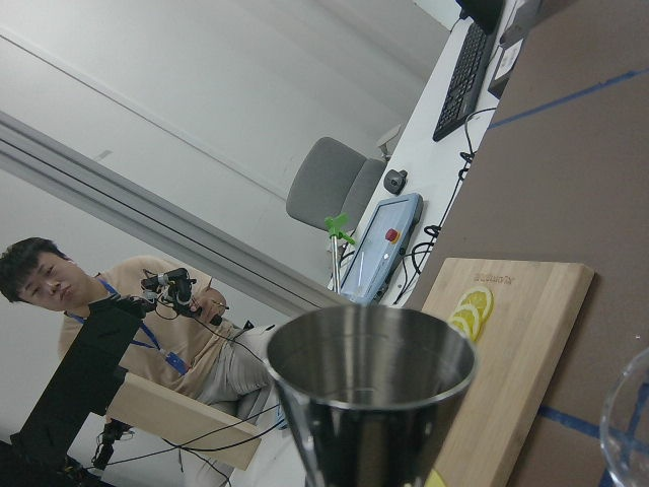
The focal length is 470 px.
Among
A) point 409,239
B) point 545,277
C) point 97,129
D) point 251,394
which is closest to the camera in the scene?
point 545,277

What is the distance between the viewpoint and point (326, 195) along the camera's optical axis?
2129mm

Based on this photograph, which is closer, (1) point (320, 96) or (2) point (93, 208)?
(2) point (93, 208)

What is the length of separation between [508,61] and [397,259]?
46.5cm

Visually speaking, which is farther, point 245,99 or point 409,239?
point 245,99

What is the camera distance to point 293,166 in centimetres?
272.1

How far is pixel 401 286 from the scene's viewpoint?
1.007 metres

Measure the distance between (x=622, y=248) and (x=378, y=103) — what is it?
2613 mm

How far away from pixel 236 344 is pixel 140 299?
477mm

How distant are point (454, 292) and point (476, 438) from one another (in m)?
0.200

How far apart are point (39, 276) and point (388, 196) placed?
42.63 inches

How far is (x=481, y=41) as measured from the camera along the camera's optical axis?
4.130ft

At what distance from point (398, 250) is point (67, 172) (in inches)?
27.27

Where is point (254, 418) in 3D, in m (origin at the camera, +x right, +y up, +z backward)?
(-0.212, -0.515, -1.408)

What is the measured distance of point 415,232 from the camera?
108.1 cm

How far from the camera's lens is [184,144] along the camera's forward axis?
2.518m

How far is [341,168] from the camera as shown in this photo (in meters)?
2.175

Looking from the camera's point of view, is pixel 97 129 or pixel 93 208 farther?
pixel 97 129

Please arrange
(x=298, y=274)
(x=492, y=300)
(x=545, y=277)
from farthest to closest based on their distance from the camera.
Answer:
(x=298, y=274), (x=492, y=300), (x=545, y=277)

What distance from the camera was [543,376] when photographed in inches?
17.08

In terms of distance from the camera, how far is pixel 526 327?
47.5 centimetres

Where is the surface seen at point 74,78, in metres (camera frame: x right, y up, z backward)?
(-1.255, 0.839, -2.355)

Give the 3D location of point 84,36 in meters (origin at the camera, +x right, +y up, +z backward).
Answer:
(-1.222, 1.068, -2.388)
